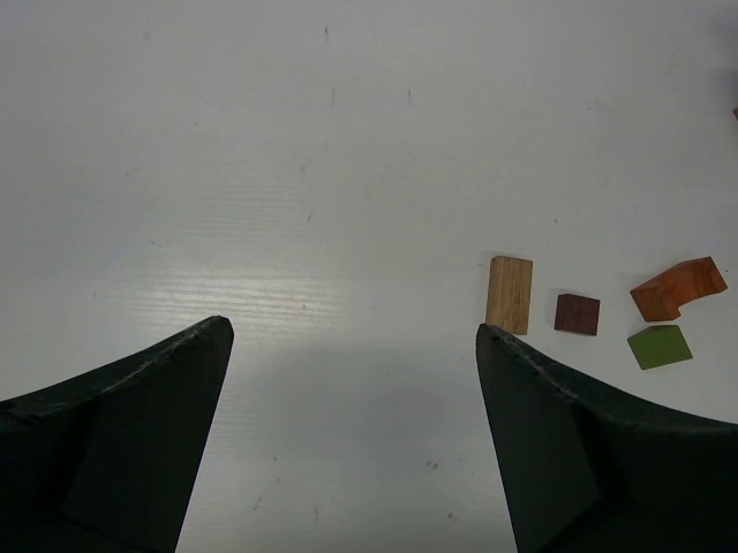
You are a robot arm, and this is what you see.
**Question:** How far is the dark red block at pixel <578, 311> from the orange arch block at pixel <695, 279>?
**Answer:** 106 mm

